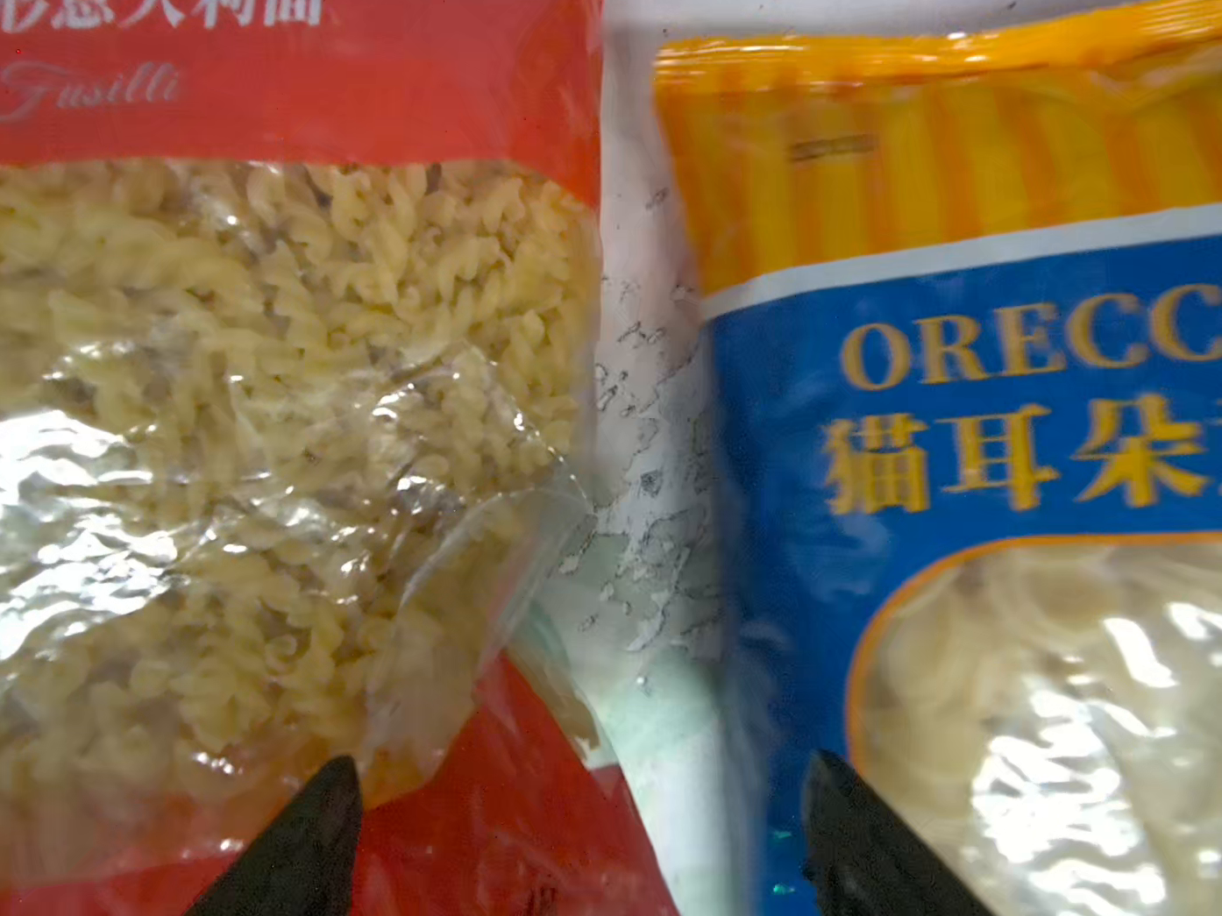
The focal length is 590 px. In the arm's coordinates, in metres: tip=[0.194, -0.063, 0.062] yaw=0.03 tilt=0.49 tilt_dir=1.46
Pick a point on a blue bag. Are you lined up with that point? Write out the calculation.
Blue bag: pixel (1126, 592)
Where the gripper would land: (555, 657)
Gap right in the picture: about 0.092 m
Gap up in the picture: about 0.026 m
Picture right, in the arm's axes = (cos(yaw), sin(yaw)) = (cos(0.03), sin(0.03)) = (1.000, 0.030)
Picture up, in the arm's axes = (-sin(yaw), cos(yaw)) = (-0.030, 1.000)
Move = gap right * picture right + gap up * picture up = 0.092 * (1.000, 0.030) + 0.026 * (-0.030, 1.000) = (0.091, 0.029) m
New position = tip + move = (0.194, -0.063) + (0.091, 0.029) = (0.285, -0.034) m
Length of the move = sqrt(0.091^2 + 0.029^2) = 0.096 m
Lined up (within 0.02 m)? 0.096 >= 0.02, so no
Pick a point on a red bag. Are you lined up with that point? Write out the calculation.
Red bag: pixel (167, 411)
Where the gripper would land: (555, 657)
Gap right in the picture: about -0.064 m
Gap up in the picture: about 0.055 m
Picture right, in the arm's axes = (cos(yaw), sin(yaw)) = (cos(0.03), sin(0.03)) = (1.000, 0.030)
Picture up, in the arm's axes = (-sin(yaw), cos(yaw)) = (-0.030, 1.000)
Move = gap right * picture right + gap up * picture up = -0.064 * (1.000, 0.030) + 0.055 * (-0.030, 1.000) = (-0.066, 0.053) m
New position = tip + move = (0.194, -0.063) + (-0.066, 0.053) = (0.128, -0.010) m
Length of the move = sqrt((-0.066)^2 + 0.053^2) = 0.085 m
Lined up (within 0.02 m)? 0.085 >= 0.02, so no
